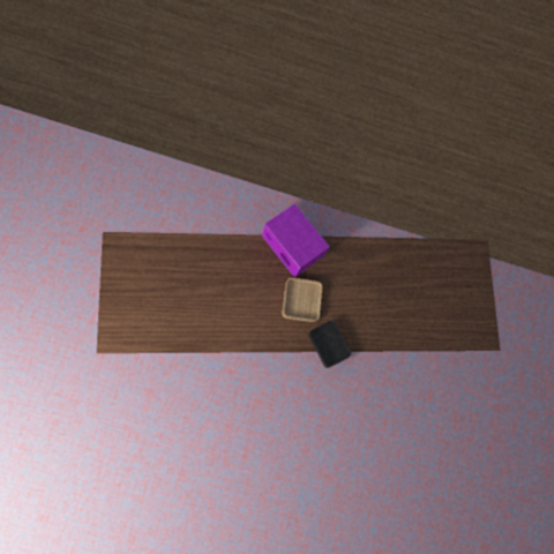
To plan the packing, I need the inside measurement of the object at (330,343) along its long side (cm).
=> about 7 centimeters
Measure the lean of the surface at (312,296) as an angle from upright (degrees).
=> about 89 deg
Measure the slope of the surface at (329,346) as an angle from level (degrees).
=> about 0 deg
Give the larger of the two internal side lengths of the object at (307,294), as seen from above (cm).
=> about 7 centimeters
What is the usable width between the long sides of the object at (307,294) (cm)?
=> about 6 centimeters
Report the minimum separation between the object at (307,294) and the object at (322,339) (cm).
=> about 1 centimeter
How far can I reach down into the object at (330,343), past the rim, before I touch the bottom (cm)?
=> about 1 centimeter
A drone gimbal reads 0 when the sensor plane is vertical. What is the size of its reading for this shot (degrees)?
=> about 73 deg
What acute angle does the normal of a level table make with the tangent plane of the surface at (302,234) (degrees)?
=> about 90 deg
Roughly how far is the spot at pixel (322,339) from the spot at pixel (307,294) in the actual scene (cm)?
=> about 8 centimeters
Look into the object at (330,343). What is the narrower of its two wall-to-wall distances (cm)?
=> about 5 centimeters
